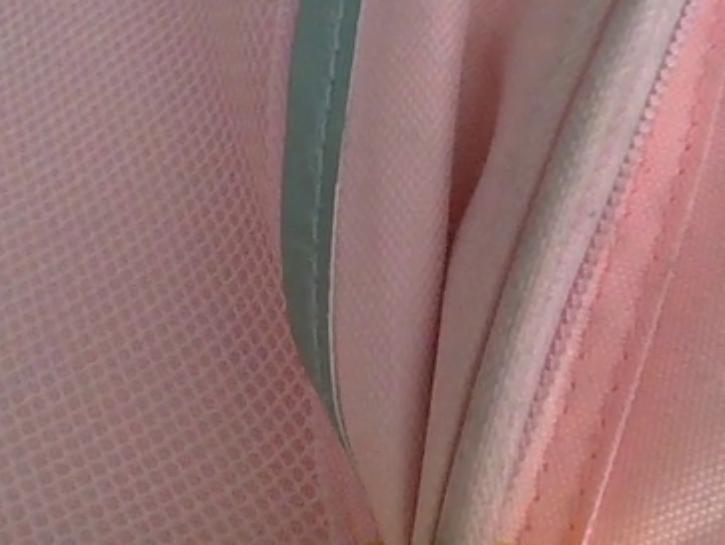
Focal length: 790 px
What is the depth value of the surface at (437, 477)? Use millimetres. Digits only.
78

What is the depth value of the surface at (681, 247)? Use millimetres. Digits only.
99

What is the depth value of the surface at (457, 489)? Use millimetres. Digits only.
76

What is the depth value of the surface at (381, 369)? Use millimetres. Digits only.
88

